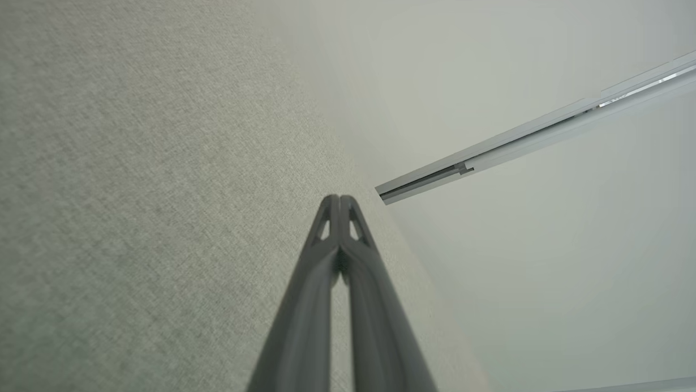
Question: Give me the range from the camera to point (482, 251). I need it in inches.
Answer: 32.9 in

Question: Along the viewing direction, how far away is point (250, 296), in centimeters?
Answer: 17.2 cm

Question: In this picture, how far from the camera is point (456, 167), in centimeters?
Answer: 73.2 cm

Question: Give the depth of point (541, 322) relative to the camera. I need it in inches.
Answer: 35.8 in

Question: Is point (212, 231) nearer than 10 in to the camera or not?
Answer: Yes

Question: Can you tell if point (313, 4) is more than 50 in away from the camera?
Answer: No

